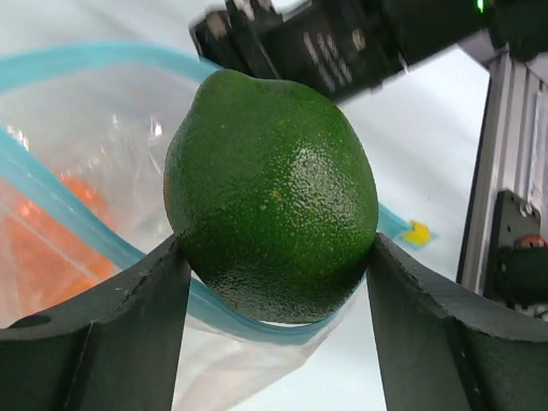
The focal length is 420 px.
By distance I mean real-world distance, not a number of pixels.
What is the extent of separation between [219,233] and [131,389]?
0.137 ft

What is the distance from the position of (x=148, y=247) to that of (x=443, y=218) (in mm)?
301

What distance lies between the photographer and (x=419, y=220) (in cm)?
41.8

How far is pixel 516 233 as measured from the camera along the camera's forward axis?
1.512 feet

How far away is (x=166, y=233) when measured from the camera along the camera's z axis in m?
0.30

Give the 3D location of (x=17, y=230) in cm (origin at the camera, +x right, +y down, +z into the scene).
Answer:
(-15.7, 1.5, 25.8)

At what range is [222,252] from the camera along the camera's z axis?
0.11m

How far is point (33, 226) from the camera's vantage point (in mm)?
262

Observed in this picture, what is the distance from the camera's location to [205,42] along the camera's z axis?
0.21 meters

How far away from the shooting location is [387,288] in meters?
0.12

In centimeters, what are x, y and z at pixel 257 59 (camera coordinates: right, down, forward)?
(-0.8, -7.1, 20.0)

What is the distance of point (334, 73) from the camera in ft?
0.65

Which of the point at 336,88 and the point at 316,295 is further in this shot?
the point at 336,88

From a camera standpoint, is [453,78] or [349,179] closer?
[349,179]

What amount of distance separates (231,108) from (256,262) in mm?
42

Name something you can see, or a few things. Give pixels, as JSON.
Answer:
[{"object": "clear blue-zipped plastic bag", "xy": [34, 180]}]

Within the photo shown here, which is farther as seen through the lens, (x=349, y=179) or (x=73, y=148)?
(x=73, y=148)

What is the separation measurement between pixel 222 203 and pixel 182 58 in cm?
25.5
